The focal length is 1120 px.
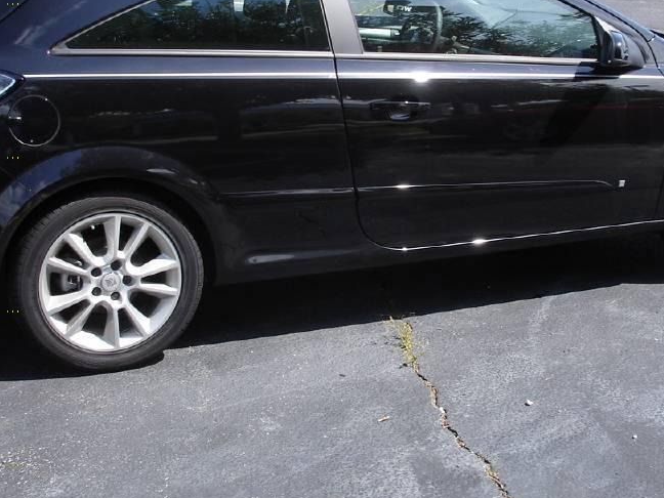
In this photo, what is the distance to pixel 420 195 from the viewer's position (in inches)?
179

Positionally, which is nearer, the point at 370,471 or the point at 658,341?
the point at 370,471

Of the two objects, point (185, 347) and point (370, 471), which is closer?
point (370, 471)

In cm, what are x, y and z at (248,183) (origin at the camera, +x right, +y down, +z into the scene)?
(-32, -25, 425)

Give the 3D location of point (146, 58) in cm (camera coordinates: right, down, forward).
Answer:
(-69, -70, 410)

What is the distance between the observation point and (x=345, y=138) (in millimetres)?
4343

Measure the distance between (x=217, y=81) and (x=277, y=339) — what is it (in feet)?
3.68

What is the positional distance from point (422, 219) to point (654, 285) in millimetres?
1325

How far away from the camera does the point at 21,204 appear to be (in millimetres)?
3933

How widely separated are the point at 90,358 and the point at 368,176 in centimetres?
128

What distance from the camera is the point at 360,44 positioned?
4.39 metres

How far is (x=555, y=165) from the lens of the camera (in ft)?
15.5

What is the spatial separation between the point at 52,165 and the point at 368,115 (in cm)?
123

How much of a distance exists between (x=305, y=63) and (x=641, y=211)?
68.7 inches

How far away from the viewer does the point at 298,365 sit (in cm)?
437

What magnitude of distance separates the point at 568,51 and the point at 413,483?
215cm

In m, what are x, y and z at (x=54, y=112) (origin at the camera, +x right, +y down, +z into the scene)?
(-0.99, -0.49, 3.94)

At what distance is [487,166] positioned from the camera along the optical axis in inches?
182

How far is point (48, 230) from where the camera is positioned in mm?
4005

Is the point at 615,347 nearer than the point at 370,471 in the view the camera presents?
No

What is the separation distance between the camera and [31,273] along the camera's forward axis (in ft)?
13.2
